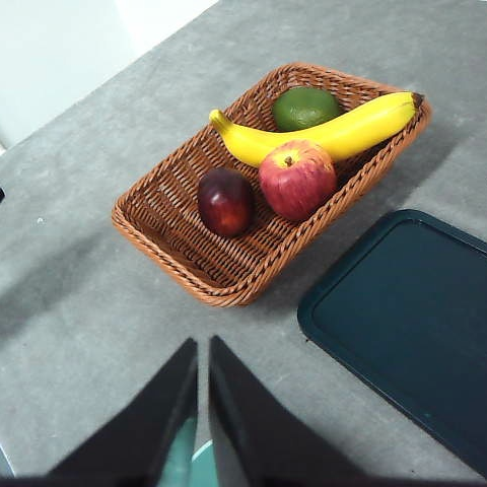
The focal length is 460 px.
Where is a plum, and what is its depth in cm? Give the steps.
Position in the image: (225, 201)
Edges: (225, 167), (225, 236)
Size in pixels = 236 - 167 = 69 px
True size ≈ 6.7 cm
Distance = focal length · true size / size in pixels = 460 · 6.7 / 69 = 44.7 cm
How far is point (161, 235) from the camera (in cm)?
49.1
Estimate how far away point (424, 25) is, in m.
0.600
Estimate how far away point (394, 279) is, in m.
0.396
